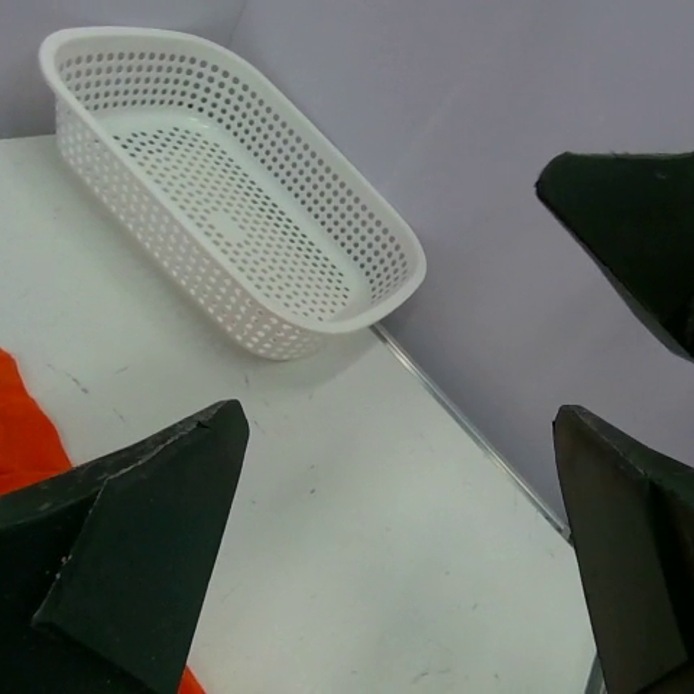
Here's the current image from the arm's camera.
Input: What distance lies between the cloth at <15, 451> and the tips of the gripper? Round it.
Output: 12 inches
